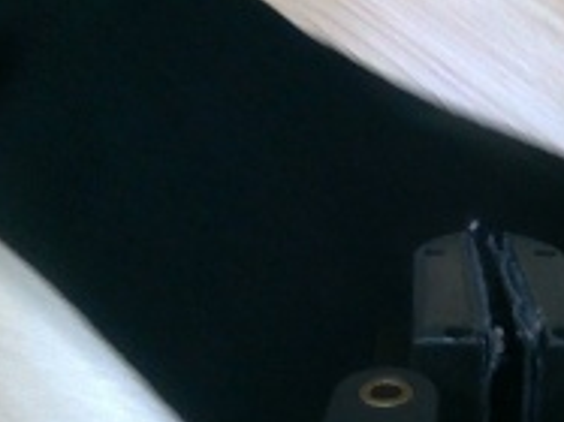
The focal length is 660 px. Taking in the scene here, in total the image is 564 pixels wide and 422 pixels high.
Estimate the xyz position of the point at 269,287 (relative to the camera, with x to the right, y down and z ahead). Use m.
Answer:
(-0.002, 0.015, 0.128)

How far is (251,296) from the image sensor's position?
0.128 metres

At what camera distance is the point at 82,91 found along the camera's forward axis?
6.86 inches

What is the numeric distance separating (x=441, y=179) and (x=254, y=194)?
0.040 metres

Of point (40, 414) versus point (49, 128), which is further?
point (49, 128)

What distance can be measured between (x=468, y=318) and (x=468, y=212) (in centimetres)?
5.1

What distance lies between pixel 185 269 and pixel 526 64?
8.9 centimetres

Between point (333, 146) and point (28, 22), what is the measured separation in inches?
3.64

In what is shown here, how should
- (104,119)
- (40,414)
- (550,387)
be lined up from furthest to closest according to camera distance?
(104,119)
(40,414)
(550,387)

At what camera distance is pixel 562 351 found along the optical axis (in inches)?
2.73

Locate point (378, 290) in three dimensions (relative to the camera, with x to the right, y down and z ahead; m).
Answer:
(0.018, 0.015, 0.121)

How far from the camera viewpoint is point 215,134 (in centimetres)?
15.7

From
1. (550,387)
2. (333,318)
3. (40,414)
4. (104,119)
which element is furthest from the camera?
(104,119)

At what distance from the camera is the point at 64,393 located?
145 mm

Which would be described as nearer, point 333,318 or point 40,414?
point 333,318

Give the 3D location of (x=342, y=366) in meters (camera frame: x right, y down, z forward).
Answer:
(0.011, 0.027, 0.114)

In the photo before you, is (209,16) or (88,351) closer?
(88,351)

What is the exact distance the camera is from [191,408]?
0.135 metres

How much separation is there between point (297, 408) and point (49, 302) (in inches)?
2.73

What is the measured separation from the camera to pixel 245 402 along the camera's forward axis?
119 millimetres

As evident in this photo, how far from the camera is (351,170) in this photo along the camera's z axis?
0.140 m

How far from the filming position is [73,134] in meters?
0.165

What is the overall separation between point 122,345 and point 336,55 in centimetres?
8.3
